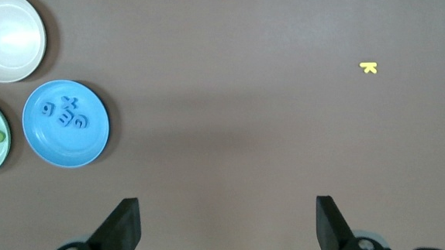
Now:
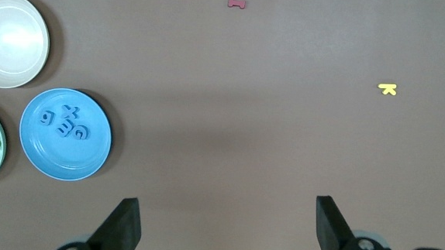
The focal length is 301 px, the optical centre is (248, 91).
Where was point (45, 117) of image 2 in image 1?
[46, 108]
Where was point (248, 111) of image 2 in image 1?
[237, 95]
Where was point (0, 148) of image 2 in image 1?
[5, 140]
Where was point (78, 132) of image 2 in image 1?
[78, 121]
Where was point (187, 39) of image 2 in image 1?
[176, 28]
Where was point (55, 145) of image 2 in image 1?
[56, 134]
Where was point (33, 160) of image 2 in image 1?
[37, 150]
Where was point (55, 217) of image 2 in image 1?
[60, 204]
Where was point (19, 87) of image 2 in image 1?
[20, 80]
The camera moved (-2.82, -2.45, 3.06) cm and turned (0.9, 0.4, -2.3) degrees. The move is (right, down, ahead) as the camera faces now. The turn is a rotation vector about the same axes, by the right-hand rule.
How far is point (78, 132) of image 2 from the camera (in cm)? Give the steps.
In image 1: (78, 121)
Lens distortion: small
With the camera's turn undone = (78, 121) rotated by (-0.9, -0.4, 2.3) degrees = (74, 119)
Shift in y = 119 - 132 = -13 px
Pixels from centre = 119 - 91 = 28 px
Depth = (focal length × move down - pixels from centre × move ahead) / shift = (301 × (-2.45) - 28 × 3.06) / (-13) = (-737.45 - 85.68) / (-13) = -823.13 / (-13) = 63.3 cm
